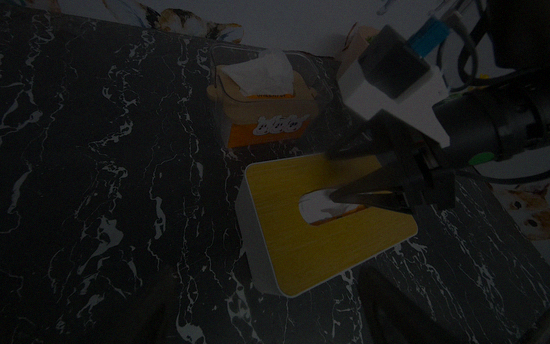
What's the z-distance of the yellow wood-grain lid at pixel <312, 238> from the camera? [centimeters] 19.4
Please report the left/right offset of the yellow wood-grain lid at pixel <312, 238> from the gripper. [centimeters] right 4.4
